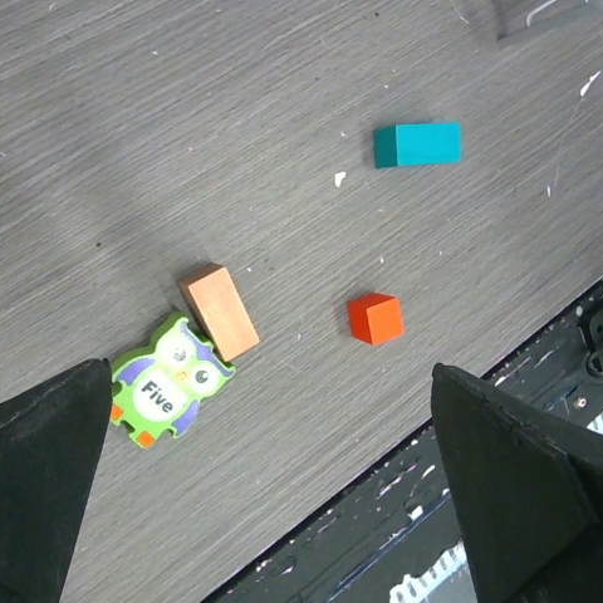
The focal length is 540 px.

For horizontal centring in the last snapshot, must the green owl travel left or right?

right

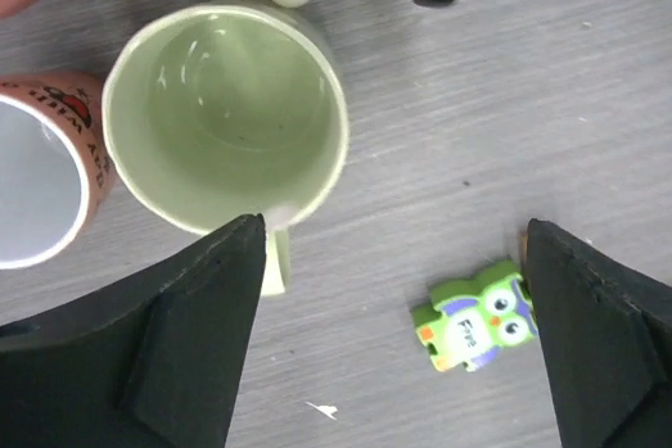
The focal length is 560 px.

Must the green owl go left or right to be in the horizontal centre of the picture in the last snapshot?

left

